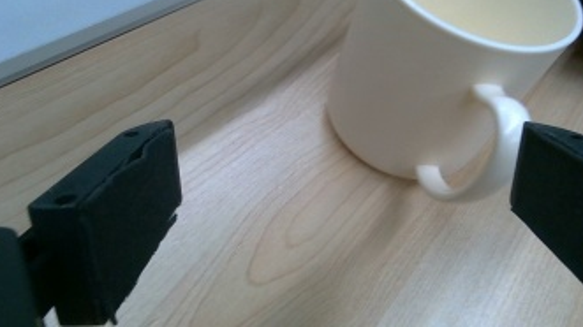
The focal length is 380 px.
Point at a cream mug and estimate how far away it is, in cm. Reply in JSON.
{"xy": [469, 14], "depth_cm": 18.8}
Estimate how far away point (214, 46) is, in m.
0.23
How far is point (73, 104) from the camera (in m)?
0.19
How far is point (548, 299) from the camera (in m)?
0.17
